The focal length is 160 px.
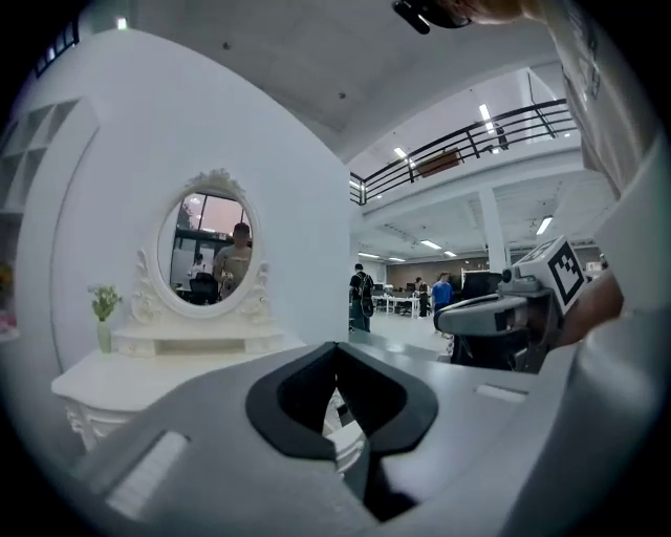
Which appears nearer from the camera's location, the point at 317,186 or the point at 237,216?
the point at 237,216

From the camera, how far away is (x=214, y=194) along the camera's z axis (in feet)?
2.168

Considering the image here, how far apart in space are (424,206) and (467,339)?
306.3 cm

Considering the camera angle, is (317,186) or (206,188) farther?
(317,186)

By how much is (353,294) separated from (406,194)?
8.497 feet

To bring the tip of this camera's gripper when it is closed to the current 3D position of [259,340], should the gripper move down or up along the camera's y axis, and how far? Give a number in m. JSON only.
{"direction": "down", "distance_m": 0.278}

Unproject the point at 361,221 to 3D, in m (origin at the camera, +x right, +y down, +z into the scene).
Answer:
(0.617, -1.132, 3.902)

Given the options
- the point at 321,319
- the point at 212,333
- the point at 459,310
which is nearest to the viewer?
the point at 459,310

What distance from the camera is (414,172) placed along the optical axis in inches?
115.71

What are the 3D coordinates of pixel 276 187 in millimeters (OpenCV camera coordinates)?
(-376, -492, 888)

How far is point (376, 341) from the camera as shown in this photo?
2.776 m

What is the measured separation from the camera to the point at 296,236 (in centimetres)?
96.0

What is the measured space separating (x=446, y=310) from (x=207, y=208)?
99.2cm

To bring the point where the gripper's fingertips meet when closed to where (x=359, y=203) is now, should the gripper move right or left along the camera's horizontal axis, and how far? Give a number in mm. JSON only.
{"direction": "right", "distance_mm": 562}

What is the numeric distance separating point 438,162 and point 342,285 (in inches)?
127.25

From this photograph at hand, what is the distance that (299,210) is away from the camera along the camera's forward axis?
3.236 feet

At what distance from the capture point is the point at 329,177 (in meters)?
1.178

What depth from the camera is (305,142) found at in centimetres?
104.0

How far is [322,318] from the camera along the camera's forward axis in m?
1.032

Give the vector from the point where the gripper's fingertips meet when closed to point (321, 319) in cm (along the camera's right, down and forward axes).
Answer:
(-11.2, 30.4, 91.8)

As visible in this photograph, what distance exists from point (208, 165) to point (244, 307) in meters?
0.803

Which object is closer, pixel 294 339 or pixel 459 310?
pixel 459 310

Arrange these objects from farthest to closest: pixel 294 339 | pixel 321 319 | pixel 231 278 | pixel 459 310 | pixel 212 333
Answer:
pixel 321 319 → pixel 294 339 → pixel 231 278 → pixel 212 333 → pixel 459 310

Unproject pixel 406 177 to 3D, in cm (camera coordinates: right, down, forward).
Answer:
(154.8, -198.1, 309.9)

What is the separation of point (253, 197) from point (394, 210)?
2979mm

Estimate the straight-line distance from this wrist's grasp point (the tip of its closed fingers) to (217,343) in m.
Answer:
0.744

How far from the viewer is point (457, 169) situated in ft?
6.441
